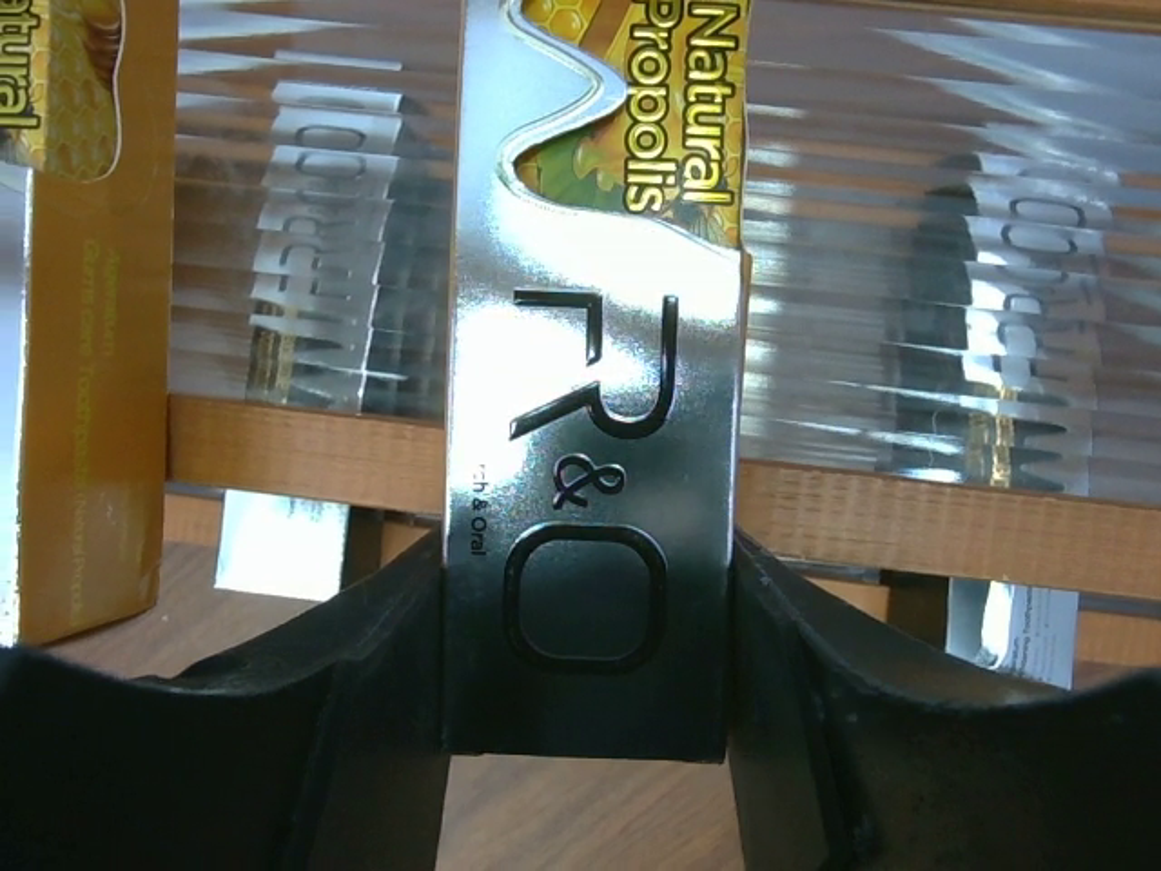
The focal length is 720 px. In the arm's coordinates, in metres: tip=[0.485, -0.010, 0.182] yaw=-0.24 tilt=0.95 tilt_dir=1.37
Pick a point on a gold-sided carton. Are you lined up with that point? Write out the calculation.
Gold-sided carton: pixel (82, 327)
Where the gripper would land if lowered straight down: (588, 532)
Gap right in the picture: about -0.089 m
Gap up in the picture: about 0.038 m
Picture right, in the arm's axes = (cos(yaw), sin(yaw)) = (cos(-0.24), sin(-0.24)) = (0.971, -0.238)
Picture up, in the arm's axes = (-sin(yaw), cos(yaw)) = (0.238, 0.971)
Move = gap right * picture right + gap up * picture up = -0.089 * (0.971, -0.238) + 0.038 * (0.238, 0.971) = (-0.077, 0.058) m
New position = tip + move = (0.485, -0.010) + (-0.077, 0.058) = (0.408, 0.048) m
Distance to move = sqrt((-0.077)^2 + 0.058^2) = 0.096 m
Lined up (within 0.02 m)? 0.096 >= 0.02, so no
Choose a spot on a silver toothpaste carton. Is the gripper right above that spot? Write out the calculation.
Silver toothpaste carton: pixel (599, 327)
Where the gripper would land if lowered straight down: (588, 532)
Gap right in the picture: about 0.005 m
Gap up in the picture: about 0.034 m
Picture right, in the arm's axes = (cos(yaw), sin(yaw)) = (cos(-0.24), sin(-0.24)) = (0.971, -0.238)
Picture up, in the arm's axes = (-sin(yaw), cos(yaw)) = (0.238, 0.971)
Move = gap right * picture right + gap up * picture up = 0.005 * (0.971, -0.238) + 0.034 * (0.238, 0.971) = (0.013, 0.032) m
New position = tip + move = (0.485, -0.010) + (0.013, 0.032) = (0.498, 0.022) m
Distance to move = sqrt(0.013^2 + 0.032^2) = 0.035 m
Lined up (within 0.02 m)? 0.035 >= 0.02, so no
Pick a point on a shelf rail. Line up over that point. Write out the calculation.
Shelf rail: pixel (907, 518)
Where the gripper would land if lowered straight down: (588, 532)
Gap right in the picture: about 0.068 m
Gap up in the picture: about 0.003 m
Picture right, in the arm's axes = (cos(yaw), sin(yaw)) = (cos(-0.24), sin(-0.24)) = (0.971, -0.238)
Picture up, in the arm's axes = (-sin(yaw), cos(yaw)) = (0.238, 0.971)
Move = gap right * picture right + gap up * picture up = 0.068 * (0.971, -0.238) + 0.003 * (0.238, 0.971) = (0.067, -0.013) m
New position = tip + move = (0.485, -0.010) + (0.067, -0.013) = (0.552, -0.023) m
Distance to move = sqrt(0.067^2 + (-0.013)^2) = 0.068 m
Lined up before moving (within 0.02 m)? 0.068 >= 0.02, so no
